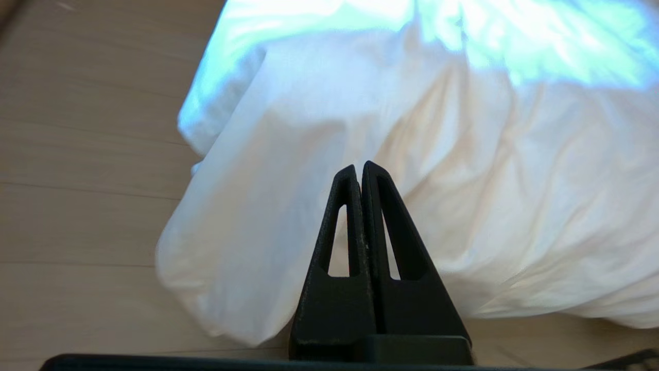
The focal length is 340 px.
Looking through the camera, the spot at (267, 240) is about 36.6 cm away.
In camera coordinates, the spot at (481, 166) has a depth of 41.5 cm.
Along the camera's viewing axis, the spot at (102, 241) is 80.5 cm out.
